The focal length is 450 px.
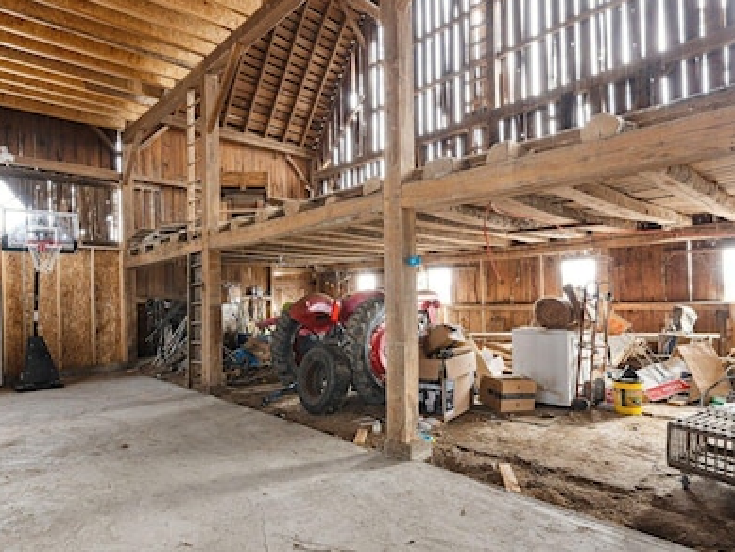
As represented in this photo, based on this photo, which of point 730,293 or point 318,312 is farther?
point 730,293

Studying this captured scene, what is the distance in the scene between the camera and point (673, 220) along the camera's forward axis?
24.2 feet

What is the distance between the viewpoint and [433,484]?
151 inches

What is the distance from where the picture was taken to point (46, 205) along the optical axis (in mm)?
9713

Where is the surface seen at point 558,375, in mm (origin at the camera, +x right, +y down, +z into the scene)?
(2630, 1483, 6945)

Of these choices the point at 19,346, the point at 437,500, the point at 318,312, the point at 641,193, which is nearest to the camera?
the point at 437,500

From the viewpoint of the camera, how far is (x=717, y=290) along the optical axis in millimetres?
9785

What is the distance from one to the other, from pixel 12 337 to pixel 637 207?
1125 centimetres

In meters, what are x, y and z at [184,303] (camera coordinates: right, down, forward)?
(-4.79, 0.74, 11.07)

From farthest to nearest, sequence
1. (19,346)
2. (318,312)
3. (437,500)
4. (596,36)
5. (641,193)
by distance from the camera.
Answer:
(596,36)
(19,346)
(318,312)
(641,193)
(437,500)

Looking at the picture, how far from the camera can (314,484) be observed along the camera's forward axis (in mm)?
3688

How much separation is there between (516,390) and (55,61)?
30.9 feet

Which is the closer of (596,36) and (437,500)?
(437,500)

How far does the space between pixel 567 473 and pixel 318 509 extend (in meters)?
2.38

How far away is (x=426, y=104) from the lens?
13040 millimetres

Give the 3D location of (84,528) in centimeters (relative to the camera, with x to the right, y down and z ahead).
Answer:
(-196, 175, 269)

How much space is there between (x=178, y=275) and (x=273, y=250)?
188 inches

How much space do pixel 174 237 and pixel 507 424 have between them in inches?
274

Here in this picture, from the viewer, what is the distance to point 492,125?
11.7m

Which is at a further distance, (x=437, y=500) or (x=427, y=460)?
(x=427, y=460)

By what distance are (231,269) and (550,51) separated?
30.5 ft

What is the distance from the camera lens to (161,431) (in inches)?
200

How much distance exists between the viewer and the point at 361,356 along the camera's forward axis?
6.17 m
